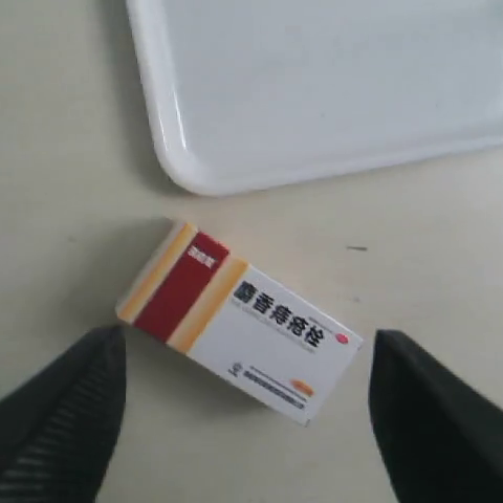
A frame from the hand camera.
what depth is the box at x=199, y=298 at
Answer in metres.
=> Its depth is about 0.260 m.
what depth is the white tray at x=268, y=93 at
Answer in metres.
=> Its depth is about 0.289 m.
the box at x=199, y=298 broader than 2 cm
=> Yes
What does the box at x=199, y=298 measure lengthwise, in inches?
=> Approximately 4.8 in.
